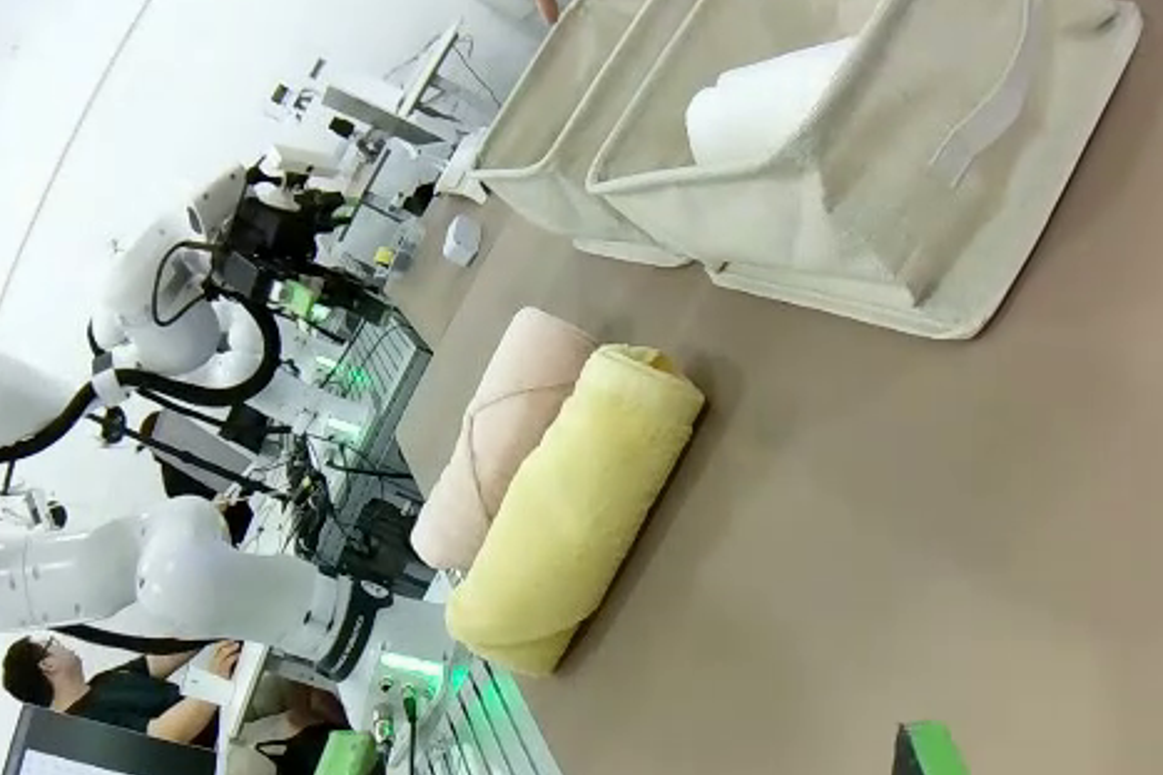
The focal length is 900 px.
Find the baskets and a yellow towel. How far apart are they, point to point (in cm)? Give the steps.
Baskets: pixel (905, 128), depth ≈ 34.2 cm
Yellow towel: pixel (569, 517), depth ≈ 54.2 cm
Gap in the image plane ≈ 22.4 cm
Depth gap = 54.2 − 34.2 = 20.0 cm
Distance = √(gap in the image plane² + depth gap²) = √(22.4² + 20.0²) = 30.0 cm
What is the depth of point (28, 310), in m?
3.922
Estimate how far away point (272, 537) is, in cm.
243.9
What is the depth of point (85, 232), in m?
3.927
